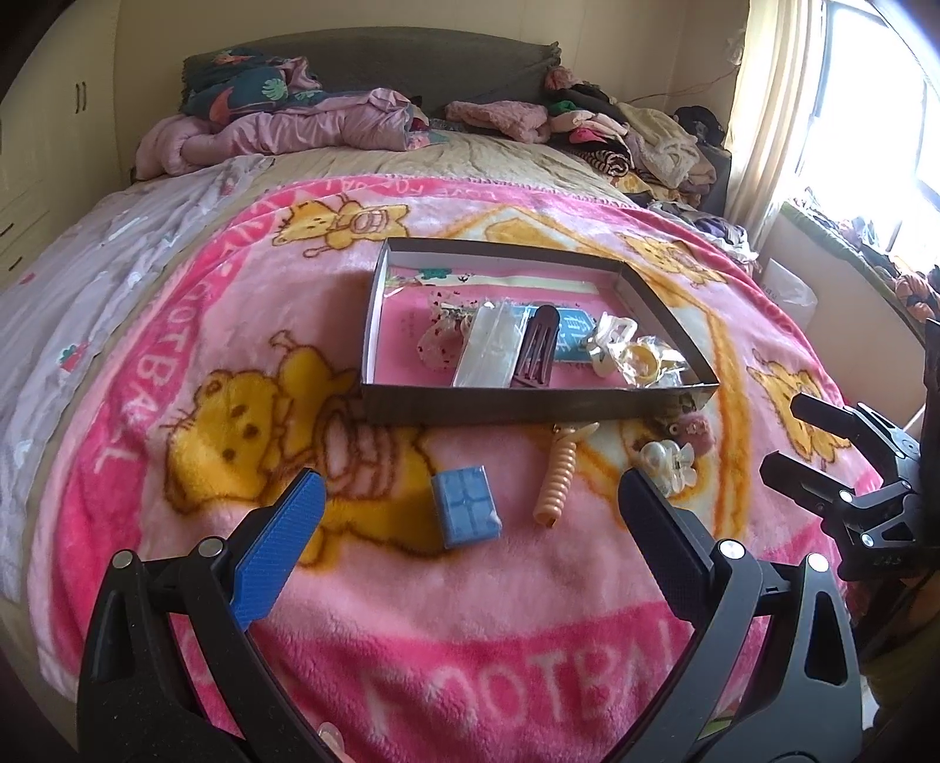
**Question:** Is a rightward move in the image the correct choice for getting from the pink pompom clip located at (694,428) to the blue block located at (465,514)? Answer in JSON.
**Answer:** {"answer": "no"}

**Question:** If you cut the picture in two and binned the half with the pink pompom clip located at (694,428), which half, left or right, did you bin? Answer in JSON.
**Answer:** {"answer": "right"}

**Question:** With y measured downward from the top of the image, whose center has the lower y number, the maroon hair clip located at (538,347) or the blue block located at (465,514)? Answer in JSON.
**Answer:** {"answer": "the maroon hair clip"}

